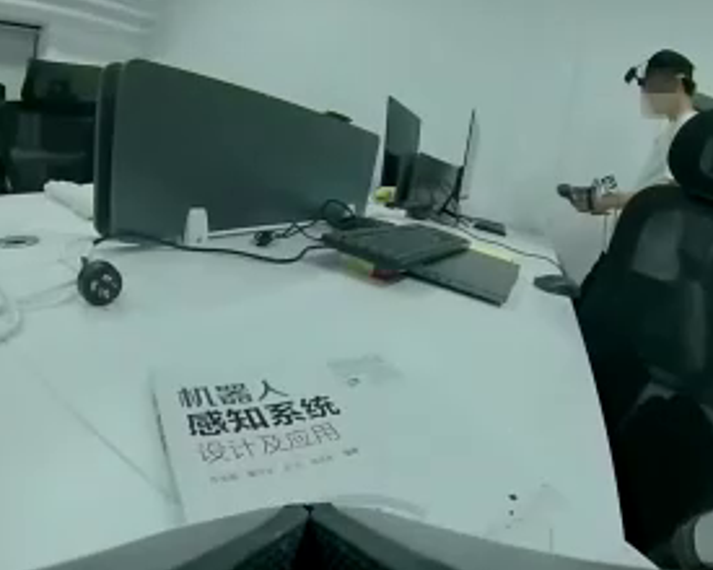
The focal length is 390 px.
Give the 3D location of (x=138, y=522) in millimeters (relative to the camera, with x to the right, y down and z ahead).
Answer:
(-96, 106, 140)

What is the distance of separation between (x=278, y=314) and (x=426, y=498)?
0.828 feet

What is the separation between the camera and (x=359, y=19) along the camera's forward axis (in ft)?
7.74

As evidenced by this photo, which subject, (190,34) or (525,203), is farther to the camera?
(190,34)

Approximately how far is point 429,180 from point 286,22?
6.205ft

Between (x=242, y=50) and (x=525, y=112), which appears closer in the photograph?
(x=525, y=112)

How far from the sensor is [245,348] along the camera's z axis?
31.5 centimetres

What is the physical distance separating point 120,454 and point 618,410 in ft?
2.08

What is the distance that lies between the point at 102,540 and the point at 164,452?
0.06 meters

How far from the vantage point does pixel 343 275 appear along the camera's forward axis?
1.912 ft

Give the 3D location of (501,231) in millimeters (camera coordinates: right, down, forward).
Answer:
(642, -238, 1709)

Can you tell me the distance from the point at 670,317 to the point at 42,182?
1.54 metres

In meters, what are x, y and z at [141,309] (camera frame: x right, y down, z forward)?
(-0.205, 0.021, 0.340)

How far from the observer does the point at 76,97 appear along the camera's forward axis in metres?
1.03

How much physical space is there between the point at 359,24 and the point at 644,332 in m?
2.59

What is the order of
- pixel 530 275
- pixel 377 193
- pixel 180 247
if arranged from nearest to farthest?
pixel 180 247
pixel 530 275
pixel 377 193

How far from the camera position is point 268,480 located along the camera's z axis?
17.2 cm

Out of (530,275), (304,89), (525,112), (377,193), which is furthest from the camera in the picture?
(304,89)

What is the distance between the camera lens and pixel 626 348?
55.4 centimetres

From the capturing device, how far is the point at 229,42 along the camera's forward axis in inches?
108.06

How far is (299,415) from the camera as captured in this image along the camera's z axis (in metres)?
0.23

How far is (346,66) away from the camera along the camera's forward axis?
8.046 ft

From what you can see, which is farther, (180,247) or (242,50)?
(242,50)
